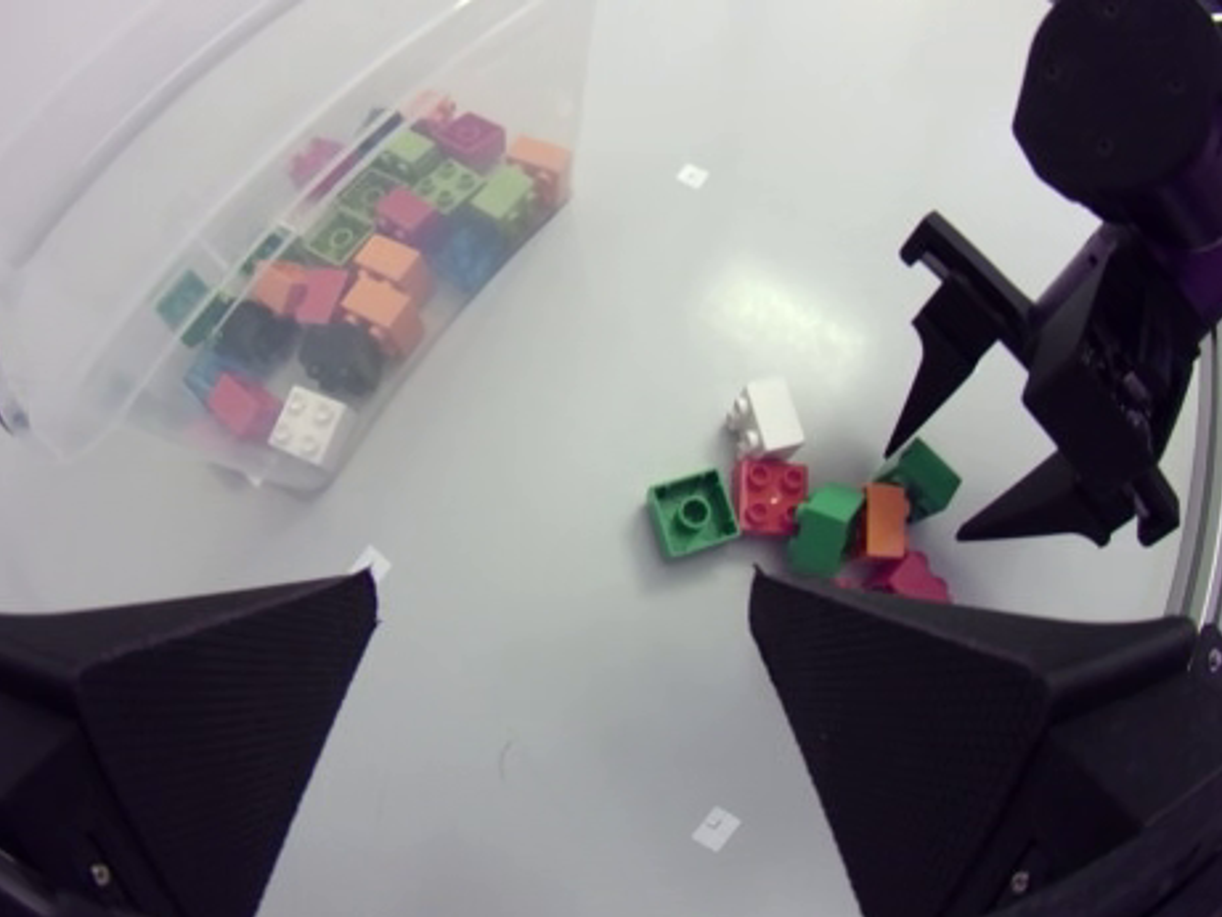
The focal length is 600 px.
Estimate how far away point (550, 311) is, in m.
0.305
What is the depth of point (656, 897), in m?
0.208
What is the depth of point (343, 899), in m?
0.211
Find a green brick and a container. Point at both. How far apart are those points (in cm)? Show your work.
Green brick: at (687, 502), depth: about 24.7 cm
Container: at (277, 184), depth: about 12.9 cm
Offset across the image: about 15.4 cm
Depth offset = 24.7 - 12.9 = 11.8 cm
Distance = sqrt(offset across the image^2 + depth offset^2) = sqrt(15.4^2 + 11.8^2) = 19.4 cm
